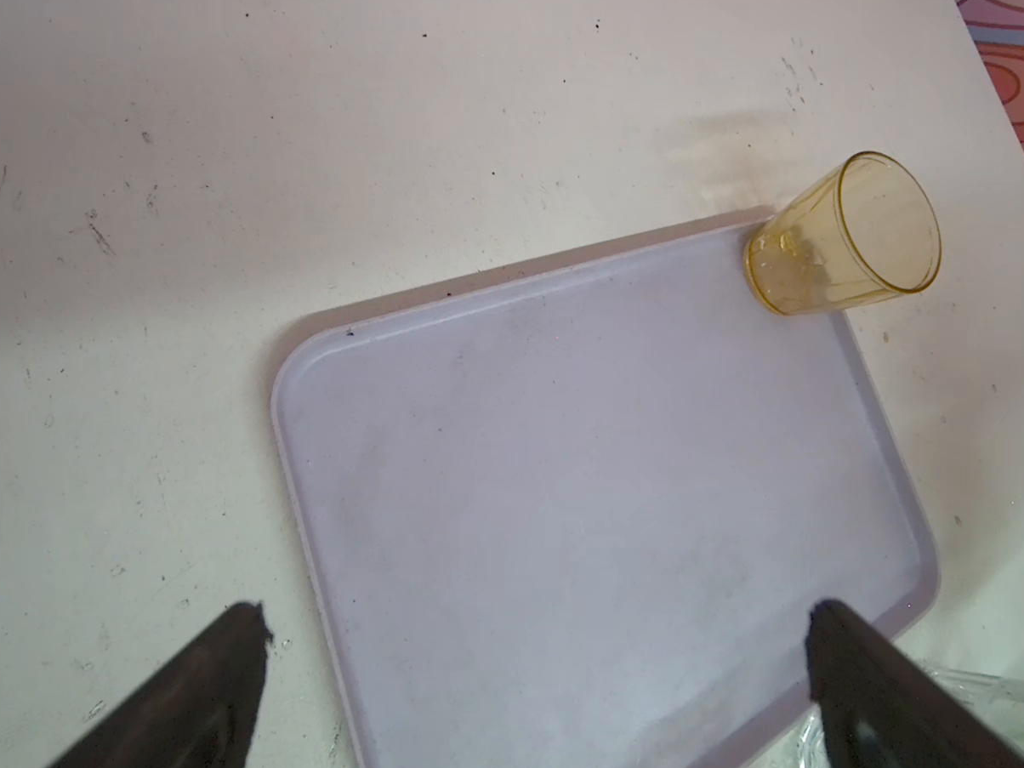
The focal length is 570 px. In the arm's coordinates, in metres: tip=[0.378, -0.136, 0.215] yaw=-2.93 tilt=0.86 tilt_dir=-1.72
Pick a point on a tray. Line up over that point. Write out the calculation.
Tray: at (591, 459)
Spot straight below the gripper: (372, 563)
Offset right in the image ≈ 0.118 m
Offset up in the image ≈ 0.048 m
Image right, in the arm's axes = (cos(yaw), sin(yaw)) = (cos(-2.93), sin(-2.93)) = (-0.978, -0.210)
Image up, in the arm's axes = (-sin(yaw), cos(yaw)) = (0.210, -0.978)
Move = offset right × image right + offset up × image up = 0.118 × (-0.978, -0.210) + 0.048 × (0.210, -0.978) = (-0.105, -0.072) m
Goal = tip + move = (0.378, -0.136) + (-0.105, -0.072) = (0.273, -0.208) m
Distance to move = √((-0.105)² + (-0.072)²) = 0.127 m
Lined up already (within 0.02 m)? 0.127 ≥ 0.02, so no
